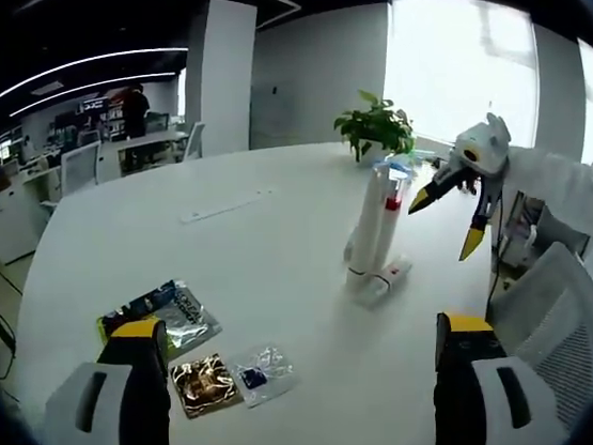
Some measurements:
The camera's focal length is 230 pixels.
> Which is closer to where the photo was taken from, the potted plant at column 375, row 126 or the white table at column 222, row 267?
The nearer to the camera, of the potted plant at column 375, row 126 and the white table at column 222, row 267, is the white table.
> Range to the spot at pixel column 464, row 320?
The camera is separated from the spot at pixel column 464, row 320 by 3.0 inches.
> From the camera, how far is the flat strip at column 228, row 208?
The distance from the camera to the flat strip at column 228, row 208 comes out to 21.4 inches.
> Out of the spot at pixel column 371, row 135 and the spot at pixel column 218, row 289, which is closer in?
Between the spot at pixel column 371, row 135 and the spot at pixel column 218, row 289, the lens is nearest to the spot at pixel column 218, row 289.
> Which one is more in the foreground, the spot at pixel column 341, row 404 or the spot at pixel column 225, row 251?
For the spot at pixel column 341, row 404 versus the spot at pixel column 225, row 251, closer to the camera is the spot at pixel column 341, row 404.
> Report the depth value at the spot at pixel column 249, row 63.
The distance between the lens and the spot at pixel column 249, row 63 is 99.4 inches.
